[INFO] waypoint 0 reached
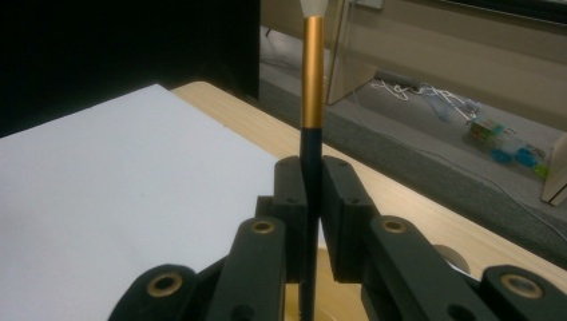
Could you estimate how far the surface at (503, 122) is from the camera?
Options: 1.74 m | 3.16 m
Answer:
1.74 m
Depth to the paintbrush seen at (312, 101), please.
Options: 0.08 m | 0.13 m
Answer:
0.08 m
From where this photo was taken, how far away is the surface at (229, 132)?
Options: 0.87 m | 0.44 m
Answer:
0.44 m
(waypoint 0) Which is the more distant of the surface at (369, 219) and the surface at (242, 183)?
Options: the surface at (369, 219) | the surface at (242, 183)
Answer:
the surface at (242, 183)
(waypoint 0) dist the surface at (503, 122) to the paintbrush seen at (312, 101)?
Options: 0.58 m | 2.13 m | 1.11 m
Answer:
2.13 m
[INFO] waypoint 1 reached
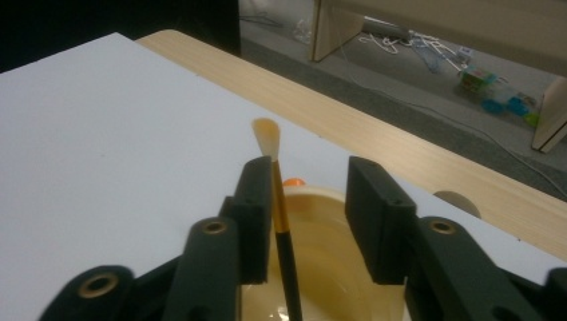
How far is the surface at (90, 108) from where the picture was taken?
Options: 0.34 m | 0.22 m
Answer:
0.34 m
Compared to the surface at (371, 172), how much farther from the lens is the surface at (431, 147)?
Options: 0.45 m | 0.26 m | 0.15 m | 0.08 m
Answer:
0.26 m
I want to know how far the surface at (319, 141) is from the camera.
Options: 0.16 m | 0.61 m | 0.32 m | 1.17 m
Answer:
0.32 m
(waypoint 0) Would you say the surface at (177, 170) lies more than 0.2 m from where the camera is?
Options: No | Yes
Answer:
Yes
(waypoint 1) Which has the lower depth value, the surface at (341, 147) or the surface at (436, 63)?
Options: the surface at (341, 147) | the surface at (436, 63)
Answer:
the surface at (341, 147)
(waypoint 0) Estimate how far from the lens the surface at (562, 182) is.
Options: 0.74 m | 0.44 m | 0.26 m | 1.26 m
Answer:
1.26 m
